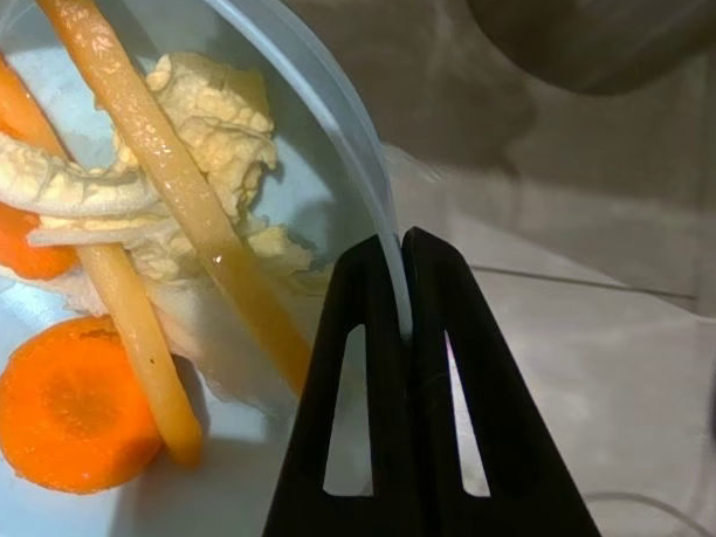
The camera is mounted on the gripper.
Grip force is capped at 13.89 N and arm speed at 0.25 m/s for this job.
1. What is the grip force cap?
The grip force is capped at 13.89 N.
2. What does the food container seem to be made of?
Translucent plastic
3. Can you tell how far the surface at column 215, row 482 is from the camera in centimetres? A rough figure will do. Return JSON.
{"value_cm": 15}
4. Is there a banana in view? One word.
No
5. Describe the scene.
A black two-fingered gripper is at the rim of a pale, rounded container holding orange carrot slices, long yellowish strips and pale, crinkled leafy pieces. Beyond it is a greyish-beige surface with thin seams, and part of a dark rounded object shows at the top right.
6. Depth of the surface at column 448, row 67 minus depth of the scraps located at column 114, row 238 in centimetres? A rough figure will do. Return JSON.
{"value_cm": 51}
